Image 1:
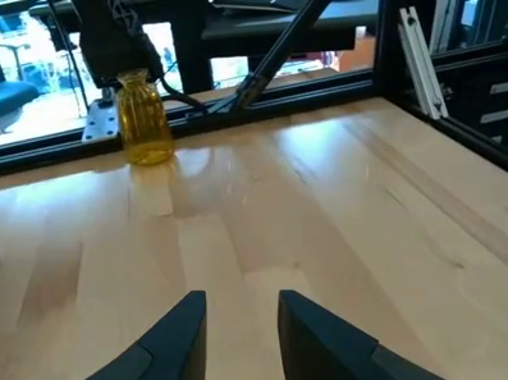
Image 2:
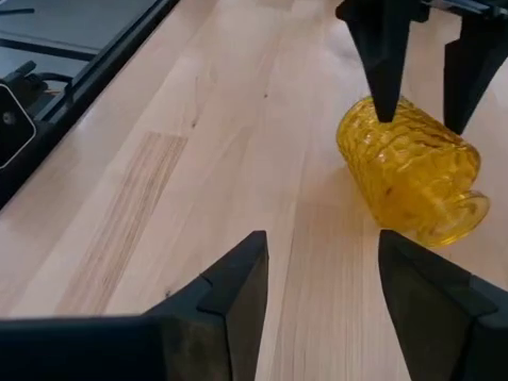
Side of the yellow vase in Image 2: right.
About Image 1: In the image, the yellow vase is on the left.
